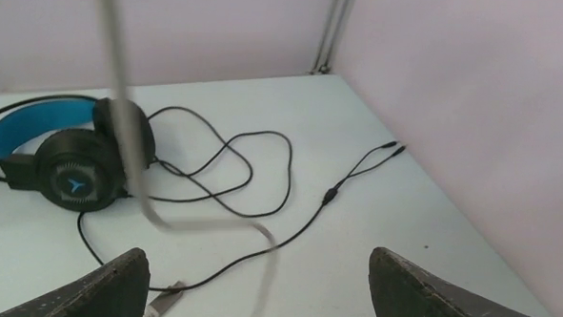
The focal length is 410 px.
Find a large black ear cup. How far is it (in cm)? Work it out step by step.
Location: (77, 159)
Edges: (69, 128), (89, 211)
Size in pixels = sqrt((89 - 69)^2 + (211 - 128)^2) = 85 px
Actual size ≈ 9.7 cm
Distance = focal length * actual size / size in pixels = 410 * 9.7 / 85 = 46.8 cm
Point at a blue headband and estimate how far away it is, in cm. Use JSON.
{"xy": [60, 114], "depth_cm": 57.6}
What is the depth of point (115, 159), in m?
0.47
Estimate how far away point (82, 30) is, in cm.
67.1
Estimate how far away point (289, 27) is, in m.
0.81
